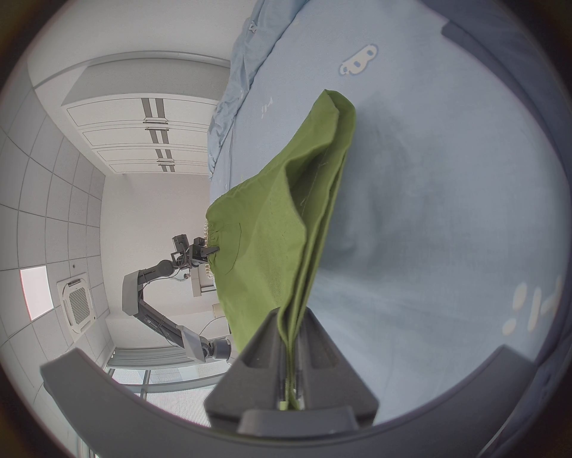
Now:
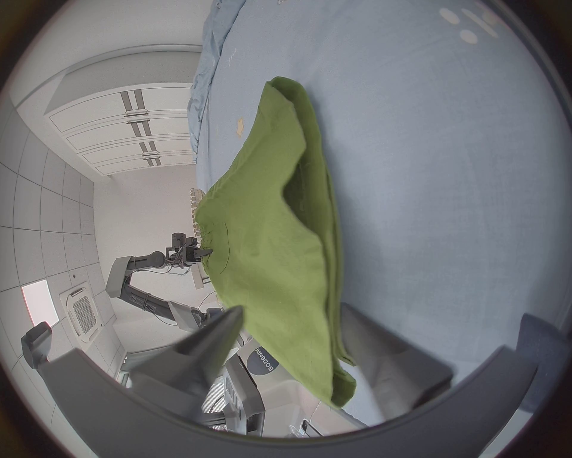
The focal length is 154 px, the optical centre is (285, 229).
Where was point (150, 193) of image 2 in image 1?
[161, 198]
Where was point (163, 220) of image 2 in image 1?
[170, 225]
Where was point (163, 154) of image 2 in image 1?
[178, 162]
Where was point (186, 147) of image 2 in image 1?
[201, 159]
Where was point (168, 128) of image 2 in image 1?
[186, 139]
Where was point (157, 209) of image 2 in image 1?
[165, 214]
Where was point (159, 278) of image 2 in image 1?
[158, 281]
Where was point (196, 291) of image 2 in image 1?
[193, 299]
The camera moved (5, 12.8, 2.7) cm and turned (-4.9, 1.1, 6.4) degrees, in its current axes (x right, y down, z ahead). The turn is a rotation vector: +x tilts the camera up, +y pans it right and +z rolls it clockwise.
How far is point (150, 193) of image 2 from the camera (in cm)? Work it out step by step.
Same point in image 1: (161, 198)
Lens distortion: too large to triangulate
Estimated depth ≈ 199.2 cm
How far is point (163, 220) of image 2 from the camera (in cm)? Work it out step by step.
Same point in image 1: (170, 225)
Lens distortion: too large to triangulate
Estimated depth ≈ 221.6 cm
